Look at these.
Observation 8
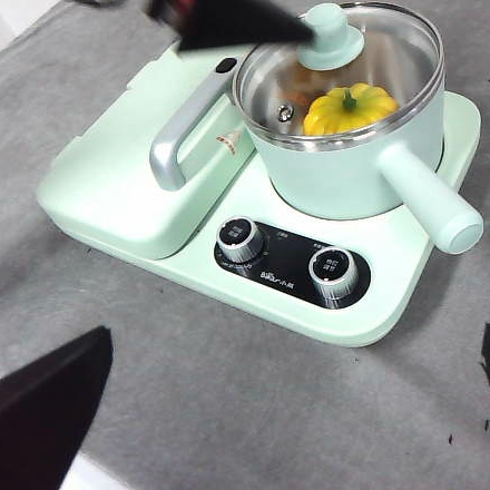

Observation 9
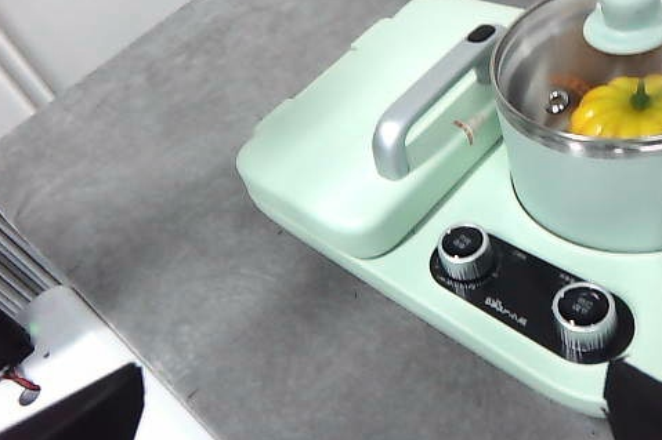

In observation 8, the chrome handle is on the left.
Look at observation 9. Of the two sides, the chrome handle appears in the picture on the right.
